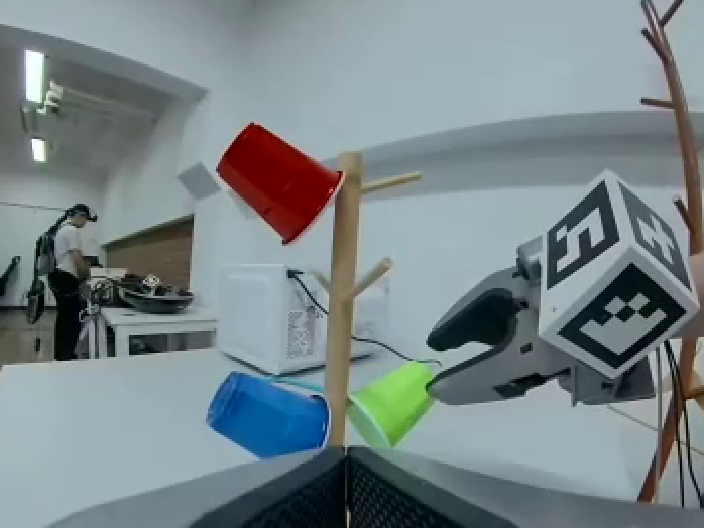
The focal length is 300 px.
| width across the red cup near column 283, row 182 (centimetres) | 5 |
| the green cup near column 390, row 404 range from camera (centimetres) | 25 |
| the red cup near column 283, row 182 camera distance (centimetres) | 20 |
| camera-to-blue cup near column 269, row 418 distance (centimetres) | 20 |
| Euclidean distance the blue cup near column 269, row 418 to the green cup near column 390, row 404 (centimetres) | 10 |
